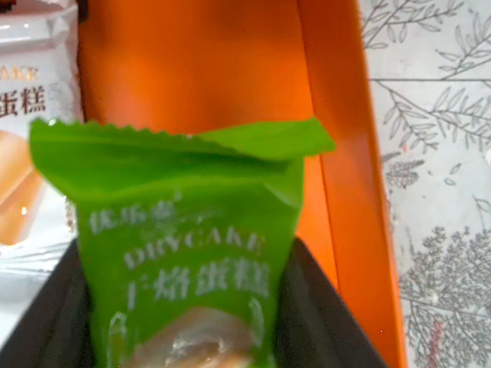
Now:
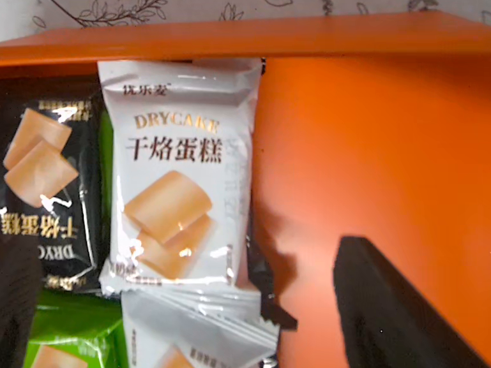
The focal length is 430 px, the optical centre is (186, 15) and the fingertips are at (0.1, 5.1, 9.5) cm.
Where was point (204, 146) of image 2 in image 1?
[25, 96]
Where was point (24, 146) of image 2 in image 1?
out of view
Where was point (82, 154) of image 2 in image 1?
out of view
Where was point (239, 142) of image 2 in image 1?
[62, 85]
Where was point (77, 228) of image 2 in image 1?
out of view
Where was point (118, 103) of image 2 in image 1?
out of view
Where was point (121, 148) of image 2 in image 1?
out of view
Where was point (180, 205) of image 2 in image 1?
[8, 163]
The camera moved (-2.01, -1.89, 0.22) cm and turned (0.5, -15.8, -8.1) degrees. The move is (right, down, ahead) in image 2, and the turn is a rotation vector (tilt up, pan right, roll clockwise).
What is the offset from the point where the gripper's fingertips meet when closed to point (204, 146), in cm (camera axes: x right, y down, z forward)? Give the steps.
In image 1: (25, 96)
Lens distortion: small
Corrected for the turn = (25, 96) rotated by (-0.5, 15.8, 8.1) degrees = (141, 81)
Parallax in y = 81 - 146 = -65 px
Pixels from centre = 81 - 15 = 66 px
Depth = (focal length * move down - pixels from centre * move ahead) / parallax = (430 * (-1.89) - 66 * 0.22) / (-65) = (-812.7 - 14.52) / (-65) = -827.22 / (-65) = 12.7 cm
Right of the camera ~ 0.5 cm
Down from the camera ~ 3.6 cm
Offset = (right, down, depth) - fingertips = (0.5, 3.6, 12.7) - (0.1, 5.1, 9.5) = (0.4, -1.5, 3.2) cm
Between the fingers? no
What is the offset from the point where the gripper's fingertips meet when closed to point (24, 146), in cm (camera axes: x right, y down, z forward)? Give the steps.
In image 1: out of view, so can't triangulate
Depth by eye ~ 15.2 cm
Right of the camera ~ -5.7 cm
Down from the camera ~ 4.3 cm
Offset = (right, down, depth) - fingertips = (-5.7, 4.3, 15.2) - (0.1, 5.1, 9.5) = (-5.8, -0.8, 5.7) cm
Between the fingers? no
